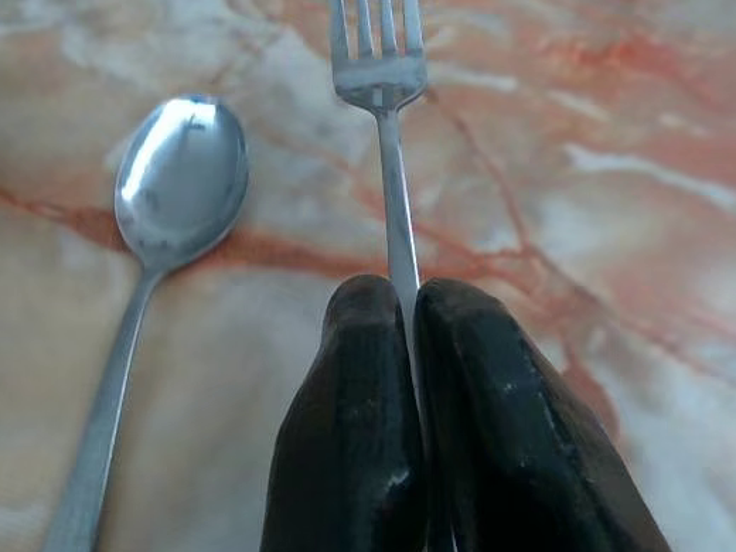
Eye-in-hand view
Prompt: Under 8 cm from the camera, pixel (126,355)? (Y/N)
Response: N

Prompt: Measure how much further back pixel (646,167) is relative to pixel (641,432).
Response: 5.3 cm

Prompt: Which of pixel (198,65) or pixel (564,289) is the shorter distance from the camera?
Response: pixel (564,289)

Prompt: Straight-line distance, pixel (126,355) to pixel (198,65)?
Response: 12.4 cm

